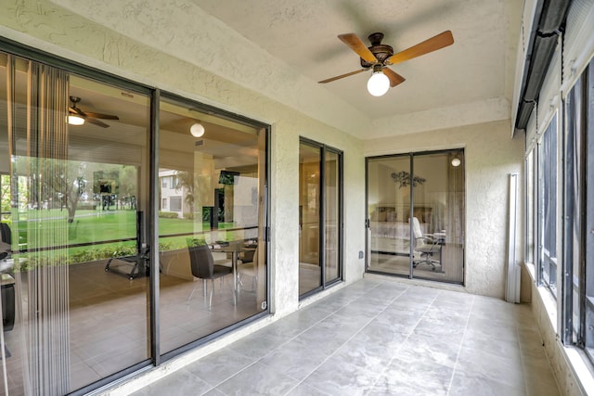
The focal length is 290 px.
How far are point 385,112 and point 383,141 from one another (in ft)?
1.77

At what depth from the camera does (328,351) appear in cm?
277

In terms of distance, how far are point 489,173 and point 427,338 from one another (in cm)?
284

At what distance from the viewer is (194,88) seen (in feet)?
8.49

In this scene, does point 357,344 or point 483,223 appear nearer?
point 357,344

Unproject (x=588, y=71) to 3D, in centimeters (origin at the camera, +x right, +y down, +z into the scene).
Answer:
(167, -72, 164)

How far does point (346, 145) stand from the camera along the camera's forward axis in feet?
16.4

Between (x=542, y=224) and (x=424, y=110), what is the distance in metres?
2.48

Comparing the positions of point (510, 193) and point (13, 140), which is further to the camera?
point (510, 193)

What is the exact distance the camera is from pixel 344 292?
466cm

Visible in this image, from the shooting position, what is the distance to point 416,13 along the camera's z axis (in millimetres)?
2451

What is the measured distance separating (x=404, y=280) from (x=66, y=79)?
5.31m

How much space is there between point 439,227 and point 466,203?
0.68 m

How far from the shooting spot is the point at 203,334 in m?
2.87

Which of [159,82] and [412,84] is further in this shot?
[412,84]

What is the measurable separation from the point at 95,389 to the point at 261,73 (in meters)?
3.14

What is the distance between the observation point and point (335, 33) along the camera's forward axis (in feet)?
9.05

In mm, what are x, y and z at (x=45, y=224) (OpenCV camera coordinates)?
(-1602, 172, 1833)

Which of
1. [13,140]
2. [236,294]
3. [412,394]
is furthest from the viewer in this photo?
[236,294]

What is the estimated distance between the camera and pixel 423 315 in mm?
3674

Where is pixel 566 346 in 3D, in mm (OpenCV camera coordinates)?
(1857, 1023, 1979)

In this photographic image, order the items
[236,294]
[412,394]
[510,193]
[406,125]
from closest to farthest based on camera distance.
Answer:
[412,394] → [236,294] → [510,193] → [406,125]

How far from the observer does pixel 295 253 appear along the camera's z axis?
381 cm
